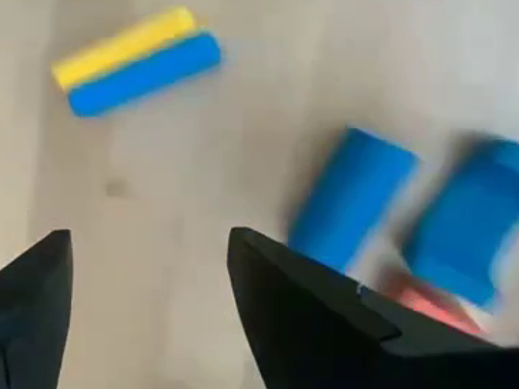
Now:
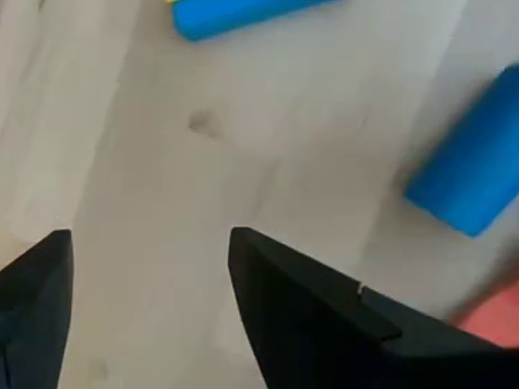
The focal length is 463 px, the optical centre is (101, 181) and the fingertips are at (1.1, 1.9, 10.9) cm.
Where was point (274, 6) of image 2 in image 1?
[156, 85]
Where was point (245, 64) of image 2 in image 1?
[143, 134]
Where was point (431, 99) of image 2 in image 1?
[298, 156]
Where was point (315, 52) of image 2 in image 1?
[199, 120]
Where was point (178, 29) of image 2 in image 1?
[76, 112]
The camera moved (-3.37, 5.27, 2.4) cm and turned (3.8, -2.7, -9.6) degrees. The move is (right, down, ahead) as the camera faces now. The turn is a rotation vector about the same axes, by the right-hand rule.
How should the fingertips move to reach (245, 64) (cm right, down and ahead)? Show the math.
Match in image 1: (143, 134)
Lens distortion: small
Without the rotation = (143, 134) rotated by (-3.8, 2.7, 9.6) degrees = (170, 174)
Shift in y = 174 - 64 = 110 px
Pixels from centre = 174 - 181 = -7 px
Depth = (focal length * move down - pixels from centre * move ahead) / shift = (463 * 5.27 - (-7) * 2.4) / 110 = (2440.01 - (-16.8)) / 110 = 2456.81 / 110 = 22.3 cm
Right of the camera = (x - centre x) * depth / focal length = (245 - 101) * 22.3 / 463 = 6.9 cm
Down from the camera = (y - centre y) * depth / focal length = (64 - 181) * 22.3 / 463 = -5.6 cm
Offset = (right, down, depth) - fingertips = (6.9, -5.6, 22.3) - (1.1, 1.9, 10.9) = (5.8, -7.5, 11.4) cm
Between the fingers? no
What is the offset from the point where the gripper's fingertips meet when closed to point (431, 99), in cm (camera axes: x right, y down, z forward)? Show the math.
Match in image 1: (298, 156)
Lens distortion: small
Without the rotation = (298, 156) rotated by (-3.8, 2.7, 9.6) degrees = (323, 222)
Shift in y = 222 - 99 = 123 px
Pixels from centre = 222 - 181 = 41 px
Depth = (focal length * move down - pixels from centre * move ahead) / shift = (463 * 5.27 - 41 * 2.4) / 123 = (2440.01 - 98.4) / 123 = 2341.61 / 123 = 19.0 cm
Right of the camera ≈ 13.7 cm
Down from the camera ≈ -3.4 cm
Offset = (right, down, depth) - fingertips = (13.7, -3.4, 19.0) - (1.1, 1.9, 10.9) = (12.6, -5.3, 8.1) cm
Between the fingers? no
